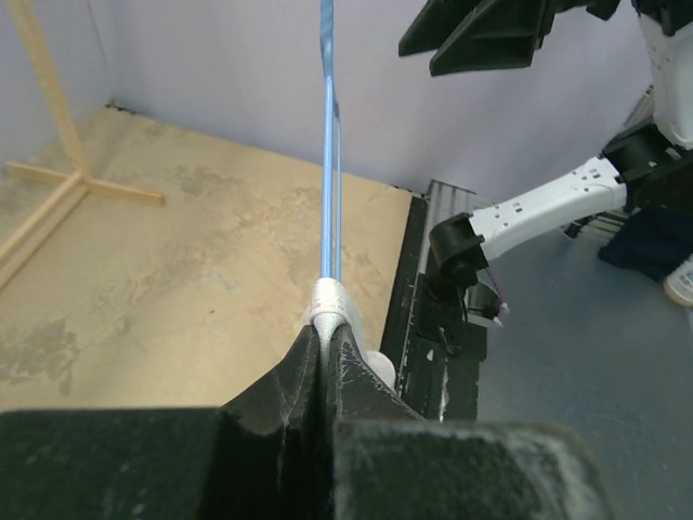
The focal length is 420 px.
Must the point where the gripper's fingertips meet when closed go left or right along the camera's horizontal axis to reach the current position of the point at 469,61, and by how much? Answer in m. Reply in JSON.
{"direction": "right", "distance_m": 0.098}

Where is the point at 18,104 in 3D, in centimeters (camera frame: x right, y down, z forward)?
(-58.0, -27.7, 72.5)

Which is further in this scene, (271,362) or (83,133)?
(83,133)

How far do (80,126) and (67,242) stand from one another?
12.90 inches

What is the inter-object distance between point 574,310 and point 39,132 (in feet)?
3.382

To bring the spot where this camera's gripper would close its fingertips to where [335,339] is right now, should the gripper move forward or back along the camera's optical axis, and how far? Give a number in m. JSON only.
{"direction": "back", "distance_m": 0.021}

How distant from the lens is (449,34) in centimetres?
35.4

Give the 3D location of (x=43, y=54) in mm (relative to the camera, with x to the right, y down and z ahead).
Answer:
(-420, -285, 568)

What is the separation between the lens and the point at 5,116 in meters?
0.707

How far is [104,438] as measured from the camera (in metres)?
0.031

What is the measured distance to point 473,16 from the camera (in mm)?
299

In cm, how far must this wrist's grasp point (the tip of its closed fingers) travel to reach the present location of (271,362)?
46.5

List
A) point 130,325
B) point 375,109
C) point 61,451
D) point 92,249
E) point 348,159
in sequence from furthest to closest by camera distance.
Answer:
point 348,159, point 375,109, point 92,249, point 130,325, point 61,451

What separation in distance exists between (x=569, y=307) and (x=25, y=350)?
2.728ft

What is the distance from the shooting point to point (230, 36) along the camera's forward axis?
31.08 inches

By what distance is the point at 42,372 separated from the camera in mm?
525

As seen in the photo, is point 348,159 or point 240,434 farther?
point 348,159

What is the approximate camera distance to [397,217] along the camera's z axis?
0.832 metres

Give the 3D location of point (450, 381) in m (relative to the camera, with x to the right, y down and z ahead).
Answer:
(0.143, 0.170, 0.605)

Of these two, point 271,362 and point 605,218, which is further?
point 605,218

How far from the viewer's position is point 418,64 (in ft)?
2.445

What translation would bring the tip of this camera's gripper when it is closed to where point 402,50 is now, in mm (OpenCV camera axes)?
(50, -203, 202)

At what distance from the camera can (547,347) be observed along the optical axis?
0.674m

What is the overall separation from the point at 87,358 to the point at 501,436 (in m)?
0.636

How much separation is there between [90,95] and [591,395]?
3.609 ft

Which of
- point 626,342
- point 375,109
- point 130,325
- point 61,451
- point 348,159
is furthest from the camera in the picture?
point 348,159

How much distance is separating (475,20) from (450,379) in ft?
1.523
